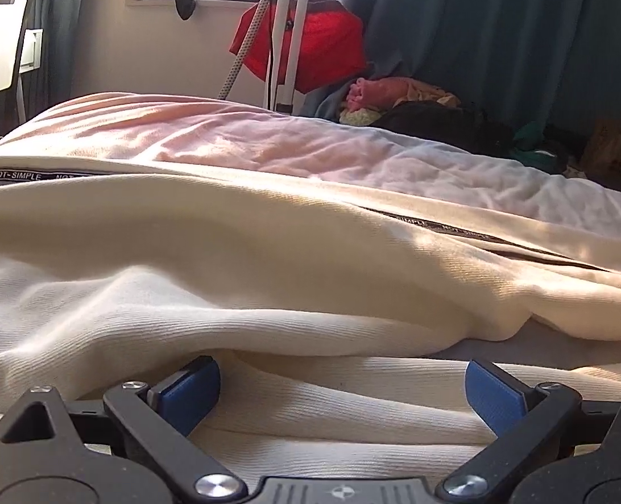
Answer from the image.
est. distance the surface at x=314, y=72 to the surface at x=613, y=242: 1.023 m
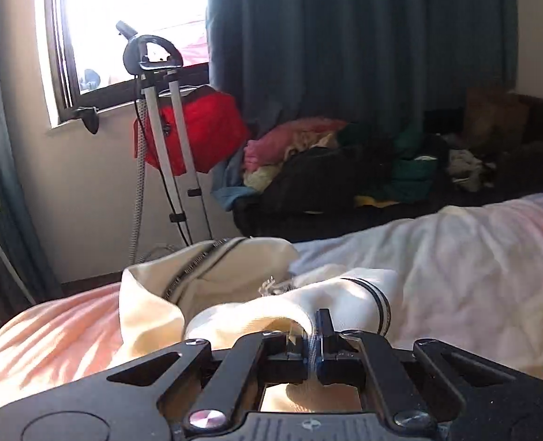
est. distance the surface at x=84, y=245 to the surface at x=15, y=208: 0.423 m
